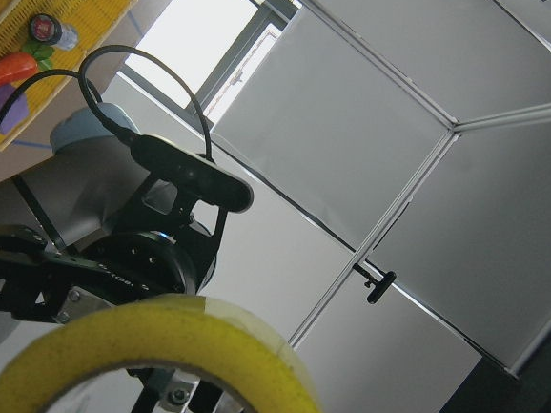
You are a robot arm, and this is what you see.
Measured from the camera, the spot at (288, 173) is 260.0 centimetres away.
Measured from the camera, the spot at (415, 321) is 265.0 centimetres away.
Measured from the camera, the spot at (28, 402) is 11.0 centimetres away.
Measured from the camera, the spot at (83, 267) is 22.2 centimetres away.
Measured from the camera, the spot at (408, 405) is 266.1 centimetres away.
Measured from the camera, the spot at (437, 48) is 265.8 centimetres away.
